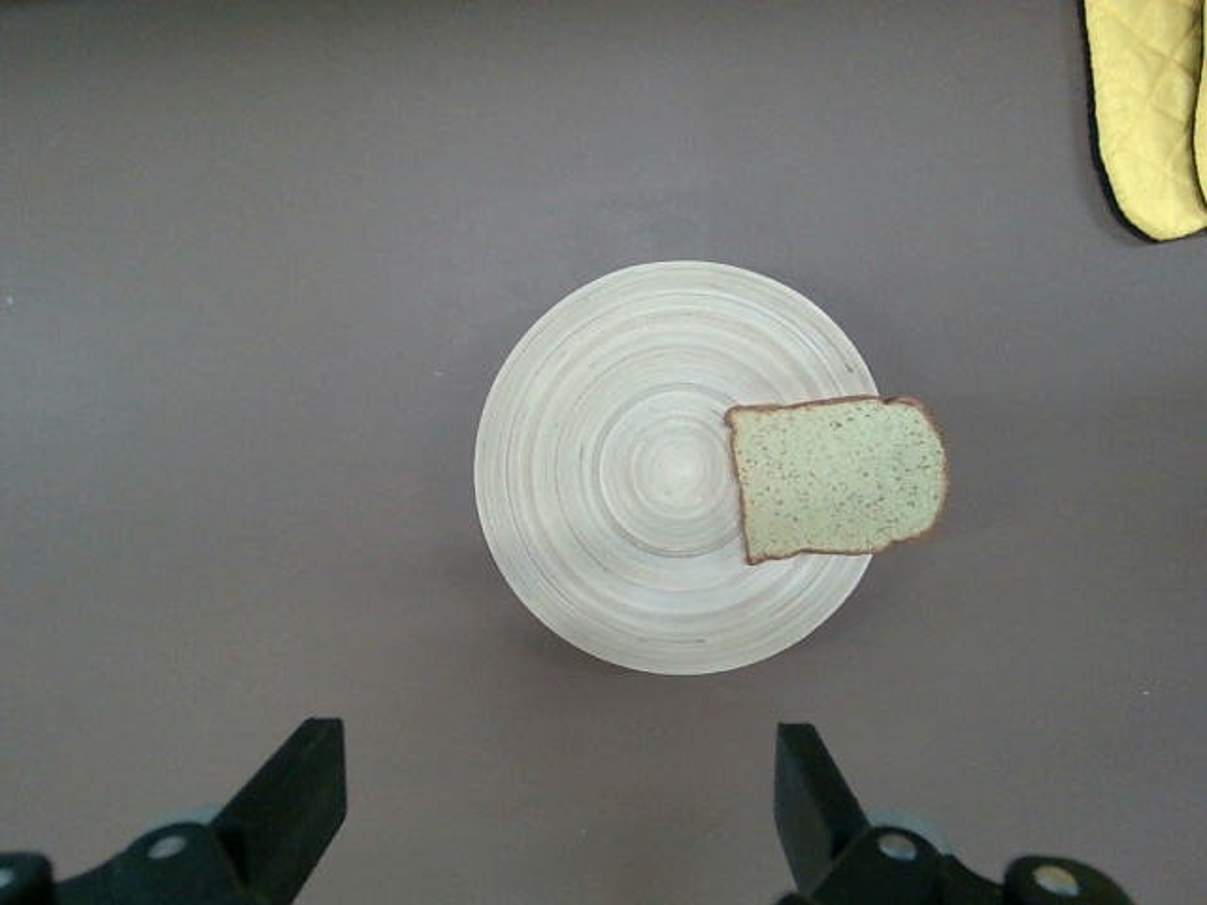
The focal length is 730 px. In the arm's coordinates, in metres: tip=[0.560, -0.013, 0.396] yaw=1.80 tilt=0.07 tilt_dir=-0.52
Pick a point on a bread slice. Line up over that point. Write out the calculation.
Bread slice: pixel (840, 476)
Spot straight below the gripper: (620, 472)
Gap right in the picture ≈ 0.153 m
Gap up in the picture ≈ 0.002 m
Picture right, in the arm's axes = (cos(yaw), sin(yaw)) = (cos(1.80), sin(1.80)) = (-0.227, 0.974)
Picture up, in the arm's axes = (-sin(yaw), cos(yaw)) = (-0.974, -0.227)
Move = gap right · picture right + gap up · picture up = 0.153 · (-0.227, 0.974) + 0.002 · (-0.974, -0.227) = (-0.037, 0.149) m
Goal = tip + move = (0.560, -0.013) + (-0.037, 0.149) = (0.523, 0.136) m
Distance to move = √((-0.037)² + 0.149²) = 0.154 m
Lined up already (within 0.02 m)? 0.154 ≥ 0.02, so no
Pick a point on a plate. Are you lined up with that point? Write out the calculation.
Plate: pixel (606, 489)
Spot straight below the gripper: (620, 472)
Gap right in the picture ≈ -0.010 m
Gap up in the picture ≈ -0.013 m
Picture right, in the arm's axes = (cos(yaw), sin(yaw)) = (cos(1.80), sin(1.80)) = (-0.227, 0.974)
Picture up, in the arm's axes = (-sin(yaw), cos(yaw)) = (-0.974, -0.227)
Move = gap right · picture right + gap up · picture up = -0.010 · (-0.227, 0.974) + (-0.013) · (-0.974, -0.227) = (0.015, -0.007) m
Goal = tip + move = (0.560, -0.013) + (0.015, -0.007) = (0.575, -0.020) m
Distance to move = √(0.015² + (-0.007)²) = 0.017 m
Lined up (within 0.02 m)? 0.017 < 0.02, so yes
